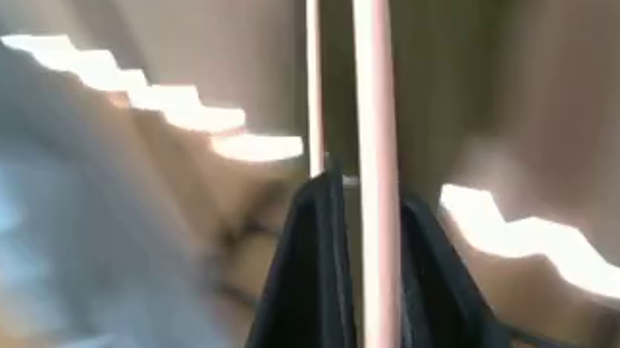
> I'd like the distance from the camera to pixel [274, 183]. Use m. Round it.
1.30 m or so.
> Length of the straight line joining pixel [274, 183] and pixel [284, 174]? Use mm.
Straight line: 31 mm.
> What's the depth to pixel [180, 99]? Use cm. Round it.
Somewhere near 145 cm.
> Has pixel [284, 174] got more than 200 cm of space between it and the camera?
no
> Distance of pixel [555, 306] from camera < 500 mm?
no
